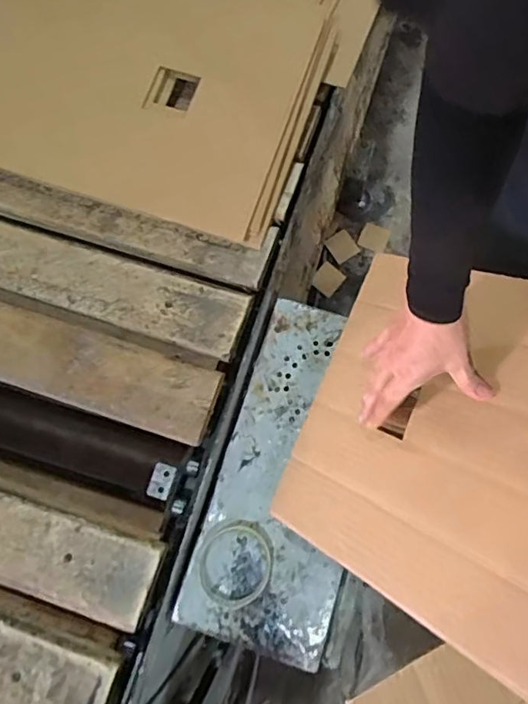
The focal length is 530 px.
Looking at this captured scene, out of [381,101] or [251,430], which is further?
[381,101]

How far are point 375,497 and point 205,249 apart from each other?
37.4cm

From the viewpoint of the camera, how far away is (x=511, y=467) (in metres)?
0.510

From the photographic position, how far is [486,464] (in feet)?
1.721

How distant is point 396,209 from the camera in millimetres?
1294

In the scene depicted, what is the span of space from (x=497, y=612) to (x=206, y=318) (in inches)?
17.45

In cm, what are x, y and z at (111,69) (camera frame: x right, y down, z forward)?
(-26.3, -48.7, 87.5)

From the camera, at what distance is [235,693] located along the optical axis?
1.195m

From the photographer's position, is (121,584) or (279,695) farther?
(279,695)

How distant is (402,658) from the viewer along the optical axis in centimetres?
91.1

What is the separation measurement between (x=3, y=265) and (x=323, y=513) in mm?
525

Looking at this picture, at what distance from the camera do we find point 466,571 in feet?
1.701

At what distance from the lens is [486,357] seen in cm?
56.2

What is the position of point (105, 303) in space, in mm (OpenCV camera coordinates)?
(-203, -72, 730)

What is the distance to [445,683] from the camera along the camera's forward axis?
54.1cm

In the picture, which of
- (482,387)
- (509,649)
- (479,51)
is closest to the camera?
(479,51)

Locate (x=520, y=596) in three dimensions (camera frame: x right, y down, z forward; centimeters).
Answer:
(22.7, 20.8, 48.3)

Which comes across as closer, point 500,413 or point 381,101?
point 500,413

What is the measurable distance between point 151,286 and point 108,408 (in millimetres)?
158

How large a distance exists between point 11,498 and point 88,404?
129mm

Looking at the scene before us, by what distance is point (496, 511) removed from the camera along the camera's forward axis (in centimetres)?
51.0

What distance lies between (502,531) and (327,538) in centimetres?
19.2

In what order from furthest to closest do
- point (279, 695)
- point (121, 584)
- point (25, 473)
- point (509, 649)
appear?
point (279, 695)
point (25, 473)
point (121, 584)
point (509, 649)
